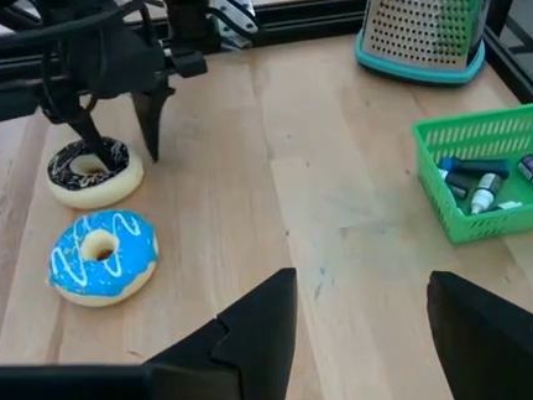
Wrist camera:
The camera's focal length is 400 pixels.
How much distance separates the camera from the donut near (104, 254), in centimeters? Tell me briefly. Estimated at 32.7cm.
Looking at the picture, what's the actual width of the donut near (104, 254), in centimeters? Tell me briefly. Somewhere near 8.0cm.
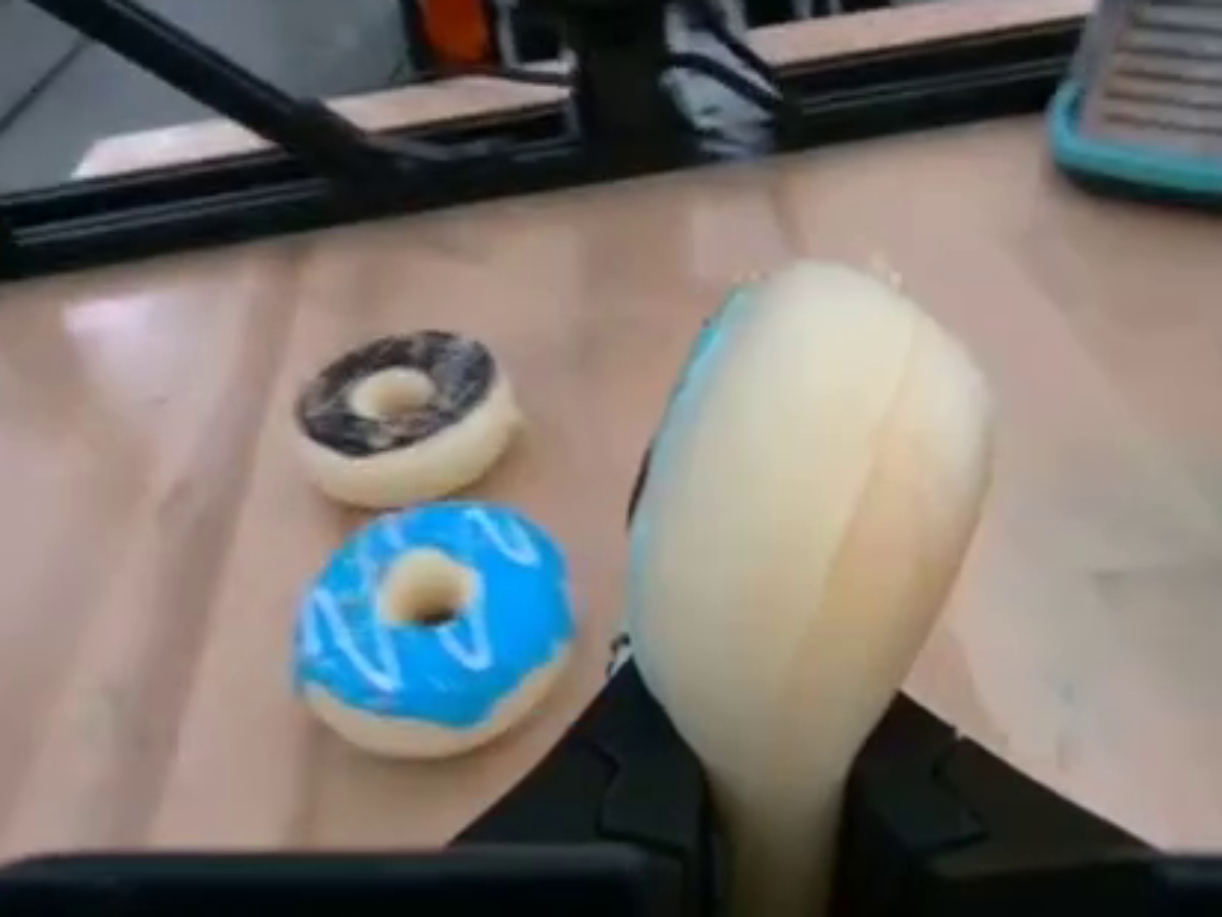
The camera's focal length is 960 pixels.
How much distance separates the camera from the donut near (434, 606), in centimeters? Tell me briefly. Estimated at 28.6cm.
